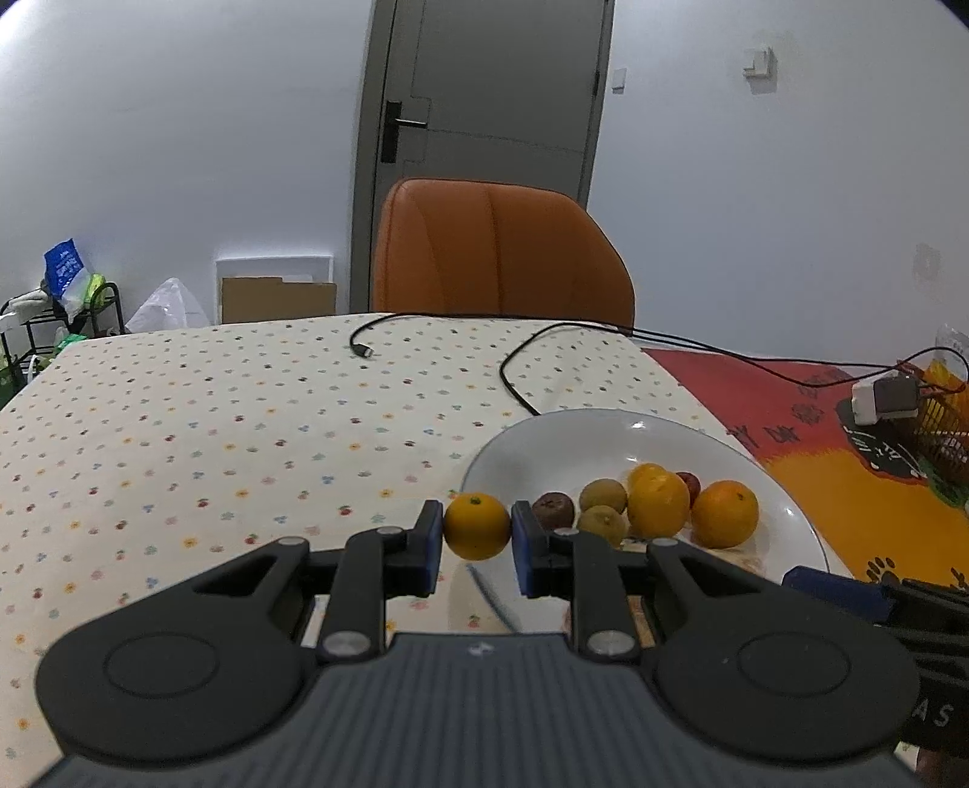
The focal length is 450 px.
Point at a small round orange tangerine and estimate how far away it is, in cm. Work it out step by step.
Location: (476, 525)
Edge pixels: (475, 561), (478, 493)
Apparent size = sqrt((478 - 475)^2 + (561 - 493)^2) = 68 px
Real size ≈ 2.3 cm
Depth = focal length * real size / apparent size = 450 * 2.3 / 68 = 15.2 cm
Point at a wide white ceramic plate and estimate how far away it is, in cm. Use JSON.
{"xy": [787, 515], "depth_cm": 22.5}
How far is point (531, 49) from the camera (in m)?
1.282
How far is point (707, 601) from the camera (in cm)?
6.6
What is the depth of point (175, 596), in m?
0.061
